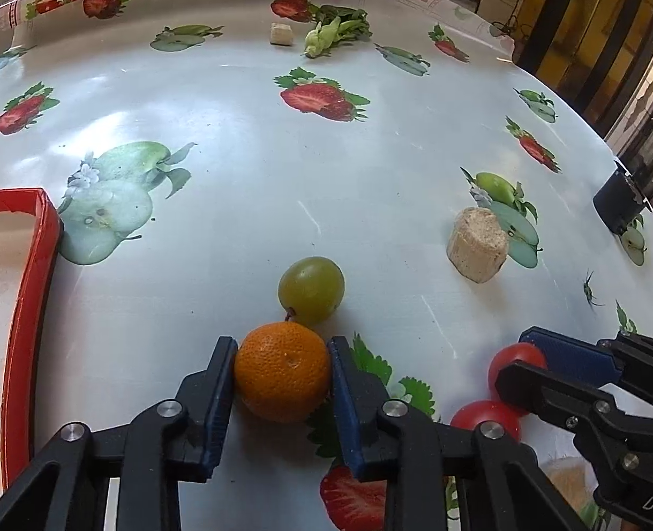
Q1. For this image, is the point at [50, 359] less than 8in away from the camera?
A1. Yep.

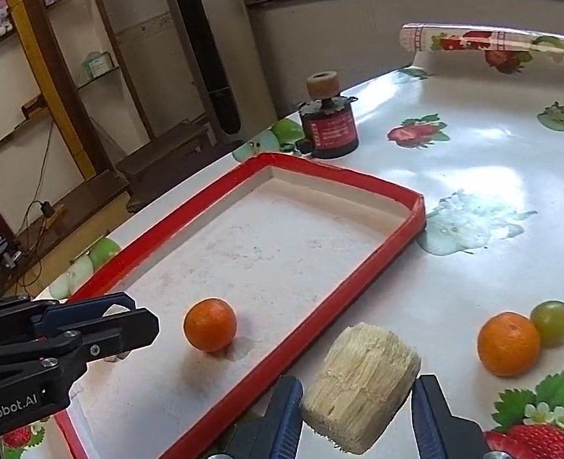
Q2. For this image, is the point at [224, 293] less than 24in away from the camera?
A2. Yep.

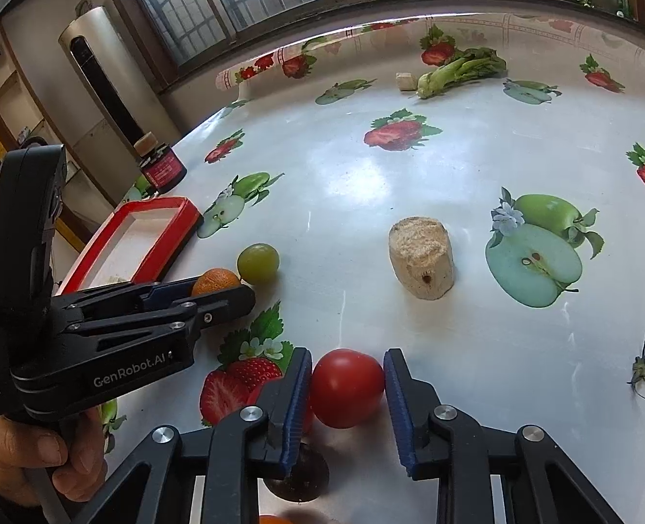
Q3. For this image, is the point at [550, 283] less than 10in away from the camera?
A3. Yep.

